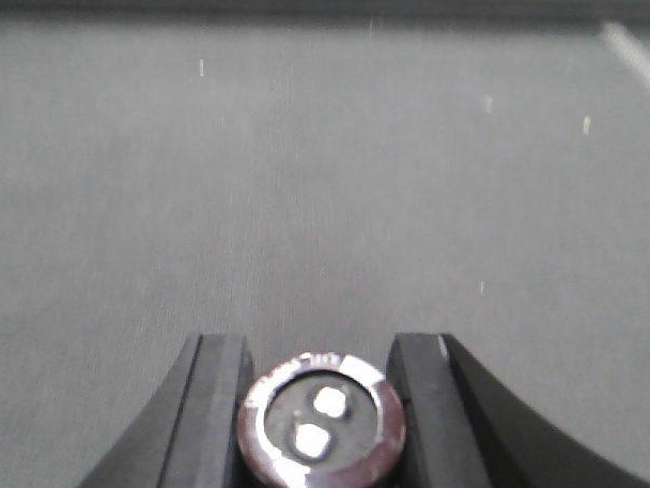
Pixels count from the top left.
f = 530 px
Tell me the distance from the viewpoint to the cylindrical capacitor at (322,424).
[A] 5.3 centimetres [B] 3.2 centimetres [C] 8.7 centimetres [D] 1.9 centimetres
[C] 8.7 centimetres

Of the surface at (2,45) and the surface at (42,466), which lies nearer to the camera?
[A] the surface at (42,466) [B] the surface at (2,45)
[A] the surface at (42,466)

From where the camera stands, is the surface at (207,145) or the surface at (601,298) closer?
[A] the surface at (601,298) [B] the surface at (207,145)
[A] the surface at (601,298)

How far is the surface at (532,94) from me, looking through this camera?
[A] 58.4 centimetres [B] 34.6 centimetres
[A] 58.4 centimetres

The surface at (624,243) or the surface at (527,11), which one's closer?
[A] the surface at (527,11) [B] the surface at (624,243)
[B] the surface at (624,243)

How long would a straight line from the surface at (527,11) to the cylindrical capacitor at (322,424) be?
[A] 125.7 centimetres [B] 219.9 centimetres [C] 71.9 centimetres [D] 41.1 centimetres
[C] 71.9 centimetres

